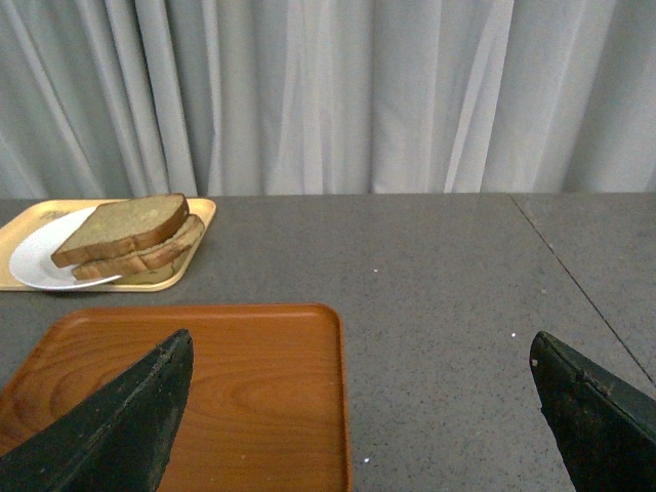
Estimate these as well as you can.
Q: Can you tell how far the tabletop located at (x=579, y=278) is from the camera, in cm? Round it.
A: approx. 50 centimetres
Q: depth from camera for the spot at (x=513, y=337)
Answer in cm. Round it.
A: approx. 42 centimetres
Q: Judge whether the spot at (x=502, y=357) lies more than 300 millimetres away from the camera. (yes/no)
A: yes
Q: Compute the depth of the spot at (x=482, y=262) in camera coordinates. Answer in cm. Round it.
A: approx. 53 centimetres
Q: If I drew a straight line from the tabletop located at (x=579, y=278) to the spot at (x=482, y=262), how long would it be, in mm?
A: approx. 116 millimetres
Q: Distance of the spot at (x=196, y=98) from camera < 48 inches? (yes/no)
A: yes
